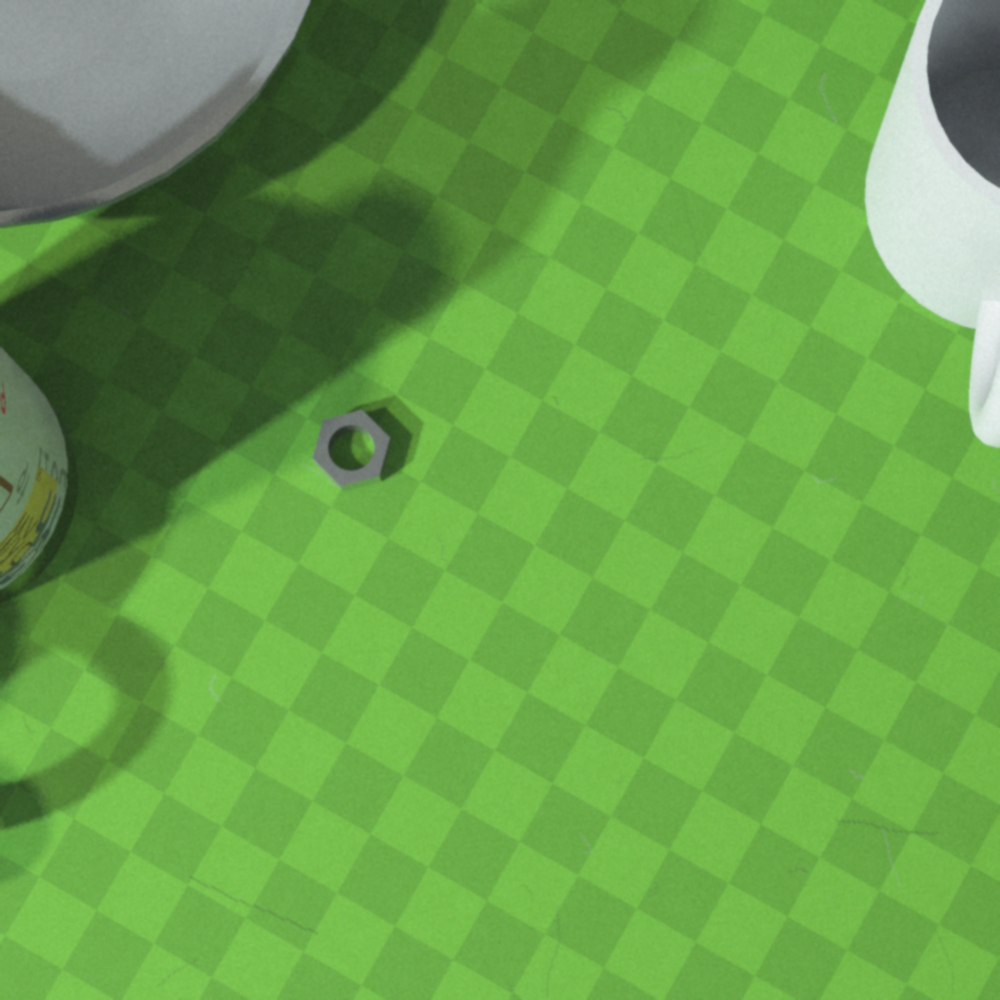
What's the depth to the nut @ <343, 427>? In centimetres, please.
69.2 centimetres

What depth does the camera see point <18, 605> at? In centimetres, please.
69.5 centimetres

Range to point <827, 302>? In centimetres, please.
70.1 centimetres

How far is point <832, 910> from me, looking through this camera? In centimetres, please.
67.9 centimetres

How far apart, point to point, are the nut @ <343, 427> and point <891, 207>? In centimetres, please.
13.5 centimetres

Tell me the distance from the viewpoint to point <84, 105>. In centimetres, please.
70.8 centimetres

